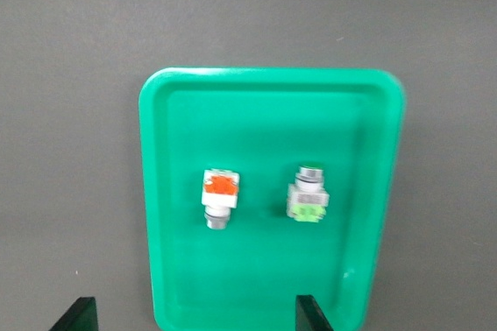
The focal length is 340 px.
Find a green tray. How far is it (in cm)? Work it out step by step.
Location: (269, 86)
Edges: (145, 204), (386, 204)
Span in pixels = 386 - 145 = 241 px
Physical span ≈ 26.5 cm
Depth = focal length · physical span / span in pixels = 340 · 26.5 / 241 = 37.4 cm
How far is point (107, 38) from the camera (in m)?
0.346
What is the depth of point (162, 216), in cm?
39.0
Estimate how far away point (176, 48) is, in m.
0.348
